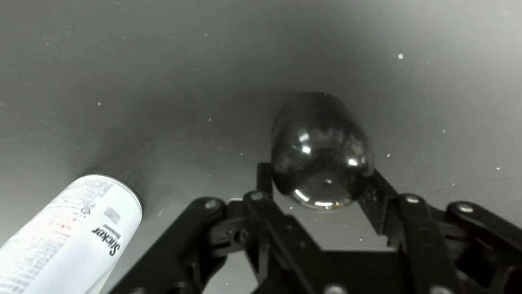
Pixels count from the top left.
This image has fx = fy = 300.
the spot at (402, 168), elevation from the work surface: 0.0 centimetres
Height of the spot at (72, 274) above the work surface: 6.9 centimetres
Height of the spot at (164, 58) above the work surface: 0.0 centimetres
